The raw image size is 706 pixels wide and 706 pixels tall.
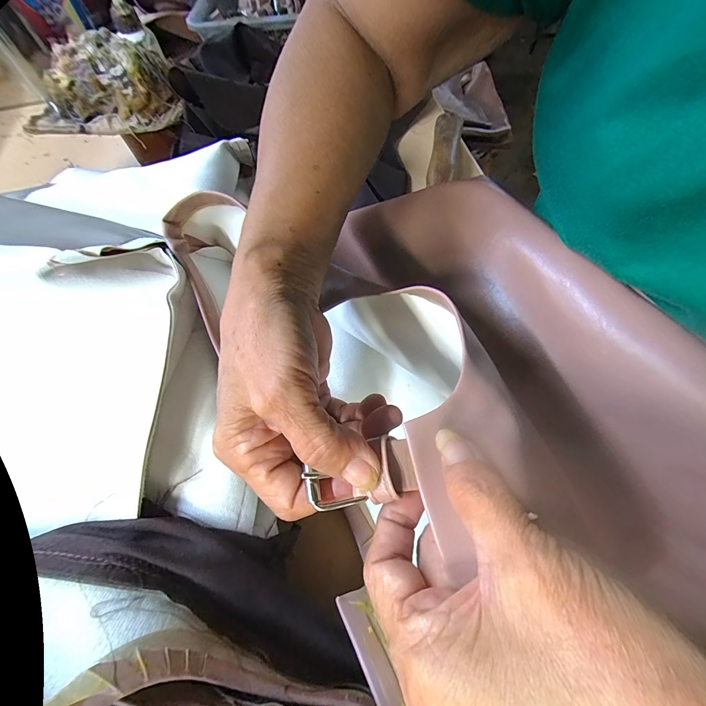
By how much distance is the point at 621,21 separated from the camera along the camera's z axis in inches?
6.39

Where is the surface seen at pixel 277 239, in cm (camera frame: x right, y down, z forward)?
(-3.5, -5.2, 15.4)

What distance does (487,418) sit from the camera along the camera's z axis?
0.468 ft

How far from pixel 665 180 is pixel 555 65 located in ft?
0.337

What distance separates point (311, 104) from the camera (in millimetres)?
176

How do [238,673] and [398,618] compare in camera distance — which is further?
[238,673]

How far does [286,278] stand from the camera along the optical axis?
0.150 metres

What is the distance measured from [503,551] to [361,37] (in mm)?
257

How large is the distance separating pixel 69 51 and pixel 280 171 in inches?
14.46

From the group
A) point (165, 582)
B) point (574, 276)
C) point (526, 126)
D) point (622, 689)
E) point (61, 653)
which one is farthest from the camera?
point (526, 126)

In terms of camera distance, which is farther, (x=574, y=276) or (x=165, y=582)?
(x=574, y=276)

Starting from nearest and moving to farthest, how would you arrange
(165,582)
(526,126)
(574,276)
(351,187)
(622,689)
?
1. (622,689)
2. (165,582)
3. (351,187)
4. (574,276)
5. (526,126)

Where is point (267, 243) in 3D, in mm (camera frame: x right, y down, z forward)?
(-38, -49, 151)

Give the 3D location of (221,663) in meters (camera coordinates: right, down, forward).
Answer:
(-0.056, 0.132, 0.143)

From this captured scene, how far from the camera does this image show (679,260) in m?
0.167

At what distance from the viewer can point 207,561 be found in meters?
0.161

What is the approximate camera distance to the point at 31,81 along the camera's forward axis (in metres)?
0.522

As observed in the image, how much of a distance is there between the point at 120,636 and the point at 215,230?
0.736 ft

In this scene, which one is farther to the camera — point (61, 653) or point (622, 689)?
point (61, 653)

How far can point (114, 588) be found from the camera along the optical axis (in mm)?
140

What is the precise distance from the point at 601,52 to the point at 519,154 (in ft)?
5.382

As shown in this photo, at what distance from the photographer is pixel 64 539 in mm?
151
